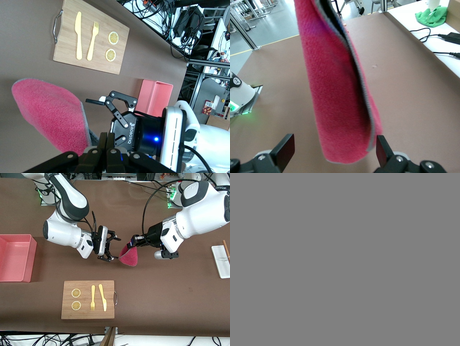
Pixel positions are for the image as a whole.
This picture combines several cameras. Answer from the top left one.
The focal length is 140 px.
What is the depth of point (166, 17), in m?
0.991
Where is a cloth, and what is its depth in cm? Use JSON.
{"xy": [50, 115], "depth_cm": 20.3}
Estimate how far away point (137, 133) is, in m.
0.296
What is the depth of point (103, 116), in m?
0.779
